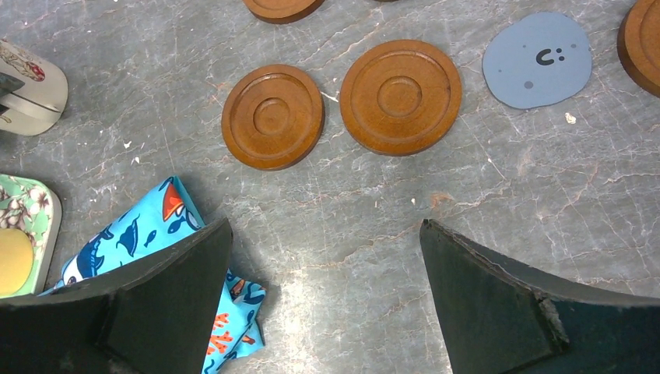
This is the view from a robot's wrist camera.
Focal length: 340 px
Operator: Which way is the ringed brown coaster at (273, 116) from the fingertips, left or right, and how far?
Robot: It comes to 5.4 centimeters to the left.
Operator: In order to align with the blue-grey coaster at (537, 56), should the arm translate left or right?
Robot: The answer is right.
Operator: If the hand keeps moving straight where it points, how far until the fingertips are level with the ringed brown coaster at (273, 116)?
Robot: 18.9 centimeters from the fingertips.
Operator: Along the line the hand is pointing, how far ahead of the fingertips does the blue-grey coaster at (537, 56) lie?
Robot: Around 18.7 centimeters forward.
